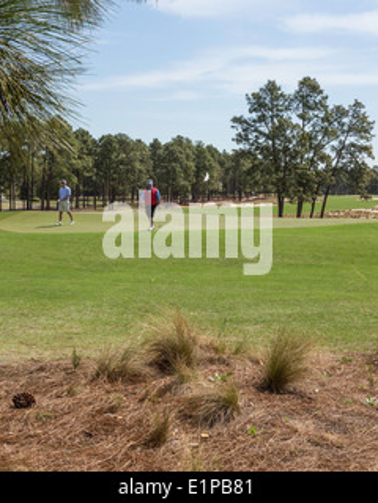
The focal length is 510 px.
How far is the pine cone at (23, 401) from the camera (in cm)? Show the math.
Opposite edges: (11, 400), (35, 400)
Actual size ≈ 20.0 cm
Size in pixels = 35 - 11 = 24 px
Distance = focal length · actual size / size in pixels = 510 · 20.0 / 24 = 425.0 cm
